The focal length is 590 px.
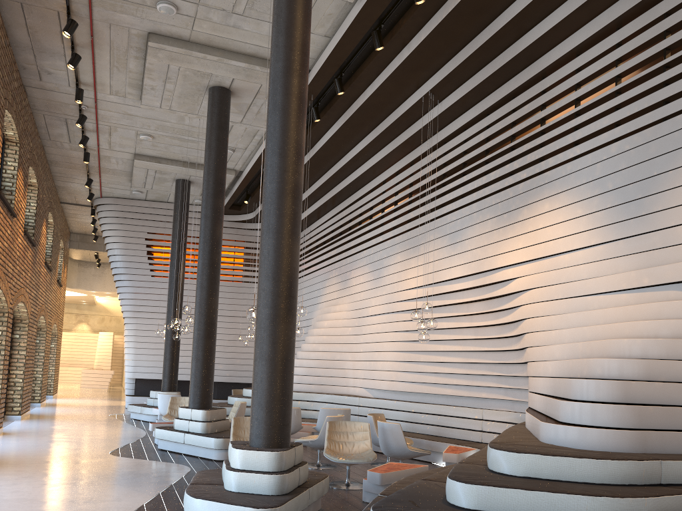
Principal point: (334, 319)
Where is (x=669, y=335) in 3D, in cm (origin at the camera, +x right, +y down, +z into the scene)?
(287, 14, 502)

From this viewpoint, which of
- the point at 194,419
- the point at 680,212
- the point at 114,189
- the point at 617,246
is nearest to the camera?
the point at 680,212

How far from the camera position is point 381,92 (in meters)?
9.19

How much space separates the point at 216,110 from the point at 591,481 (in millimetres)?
8182

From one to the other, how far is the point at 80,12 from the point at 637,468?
8.63 metres

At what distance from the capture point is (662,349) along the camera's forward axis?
4.83m

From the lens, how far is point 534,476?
4017mm

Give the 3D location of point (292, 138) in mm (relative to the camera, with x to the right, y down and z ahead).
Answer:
(-387, -1663, 5392)

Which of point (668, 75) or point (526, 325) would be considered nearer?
point (668, 75)

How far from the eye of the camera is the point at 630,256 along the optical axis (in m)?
5.87

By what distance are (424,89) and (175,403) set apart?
285 inches

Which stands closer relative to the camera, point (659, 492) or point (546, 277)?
point (659, 492)

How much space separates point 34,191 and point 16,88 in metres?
3.71

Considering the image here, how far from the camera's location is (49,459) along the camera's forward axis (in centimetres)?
818

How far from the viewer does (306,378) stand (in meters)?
12.8

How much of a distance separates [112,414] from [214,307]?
24.8ft

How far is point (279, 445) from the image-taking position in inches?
203

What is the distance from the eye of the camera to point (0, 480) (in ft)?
21.8

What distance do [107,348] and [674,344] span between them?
99.1 feet

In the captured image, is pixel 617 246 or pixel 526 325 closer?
pixel 617 246

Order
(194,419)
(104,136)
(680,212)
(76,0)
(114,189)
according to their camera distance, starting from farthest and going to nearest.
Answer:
(114,189) → (104,136) → (194,419) → (76,0) → (680,212)

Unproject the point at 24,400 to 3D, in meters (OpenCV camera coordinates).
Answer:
(-7.07, 1.86, 13.43)

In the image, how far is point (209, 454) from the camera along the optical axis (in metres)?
8.75
